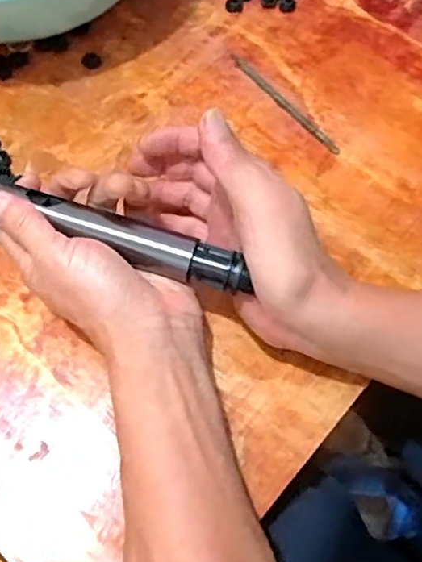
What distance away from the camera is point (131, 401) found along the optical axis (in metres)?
0.315

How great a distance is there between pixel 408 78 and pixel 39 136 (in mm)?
290

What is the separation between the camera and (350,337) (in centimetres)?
33.6

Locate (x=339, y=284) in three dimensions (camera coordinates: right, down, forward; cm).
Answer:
(6.6, 0.1, 32.9)

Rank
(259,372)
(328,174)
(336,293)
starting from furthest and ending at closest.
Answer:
(328,174) → (259,372) → (336,293)

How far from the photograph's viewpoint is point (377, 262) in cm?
42.5

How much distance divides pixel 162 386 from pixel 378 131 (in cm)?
26.7

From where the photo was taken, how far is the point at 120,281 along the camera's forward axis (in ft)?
1.058

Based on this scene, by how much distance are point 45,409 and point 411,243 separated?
0.268m

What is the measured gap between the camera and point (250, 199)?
0.315m

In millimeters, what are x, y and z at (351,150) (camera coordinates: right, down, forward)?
(101, -97, 454)

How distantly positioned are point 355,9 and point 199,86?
0.152 metres

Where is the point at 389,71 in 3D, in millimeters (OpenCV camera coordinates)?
(139, -166, 488)

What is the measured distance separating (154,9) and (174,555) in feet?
1.370

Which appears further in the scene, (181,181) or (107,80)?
(107,80)

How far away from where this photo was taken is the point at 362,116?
47.0 centimetres

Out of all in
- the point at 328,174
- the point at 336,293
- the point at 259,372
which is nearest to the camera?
the point at 336,293

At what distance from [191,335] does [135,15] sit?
301 mm

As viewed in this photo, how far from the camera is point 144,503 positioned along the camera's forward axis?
31.0 cm

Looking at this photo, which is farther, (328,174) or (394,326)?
(328,174)

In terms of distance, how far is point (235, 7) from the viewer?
1.644ft

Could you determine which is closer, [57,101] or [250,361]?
[250,361]

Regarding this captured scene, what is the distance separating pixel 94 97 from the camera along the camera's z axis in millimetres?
459
